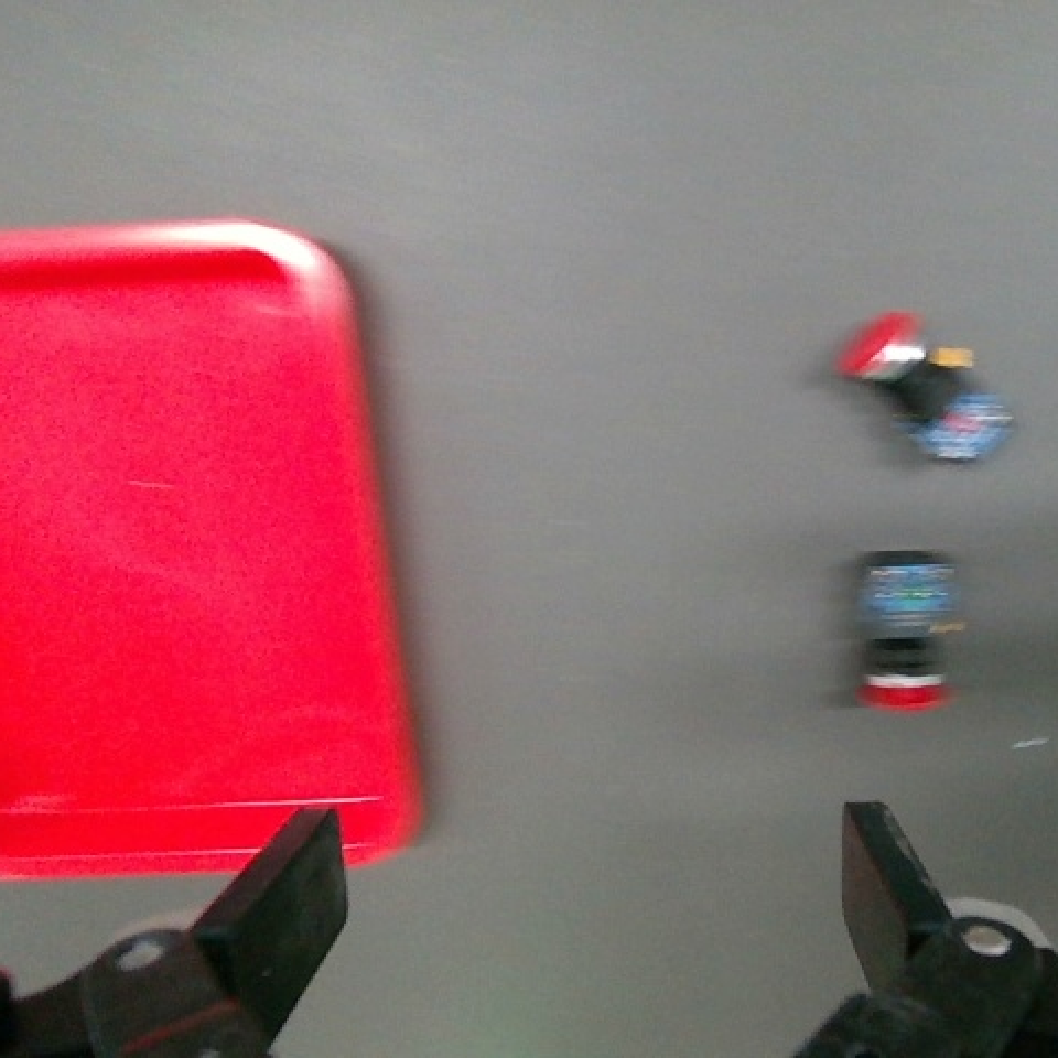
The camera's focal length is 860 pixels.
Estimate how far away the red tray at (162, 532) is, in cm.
45.6
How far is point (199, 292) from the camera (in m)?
0.415
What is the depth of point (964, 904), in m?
0.482
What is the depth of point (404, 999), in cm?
50.9
